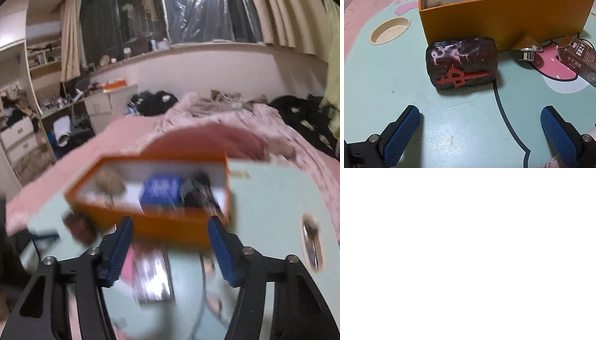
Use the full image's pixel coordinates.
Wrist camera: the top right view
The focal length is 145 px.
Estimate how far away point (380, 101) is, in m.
0.117
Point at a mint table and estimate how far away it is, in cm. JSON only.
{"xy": [457, 143], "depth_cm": 9.6}
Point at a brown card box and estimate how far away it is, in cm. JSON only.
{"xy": [583, 58], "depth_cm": 13.0}
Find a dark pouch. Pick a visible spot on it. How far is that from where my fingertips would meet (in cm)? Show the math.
Where the fingertips would meet: at (479, 103), depth ≈ 13.1 cm
Dark pouch: at (461, 62), depth ≈ 10.7 cm
Forward = object depth - fingertip depth = 10.7 - 13.1 = -2.4 cm
Right of the fingertips ≈ -1.3 cm
Down from the fingertips ≈ -3.8 cm
Distance = √(forward² + right² + down²) = √((-2.4)² + (-1.3)² + (-3.8)²) = 4.7 cm
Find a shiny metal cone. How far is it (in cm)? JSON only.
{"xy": [529, 49], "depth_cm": 13.5}
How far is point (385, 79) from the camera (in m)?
0.135
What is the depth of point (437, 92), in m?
0.127
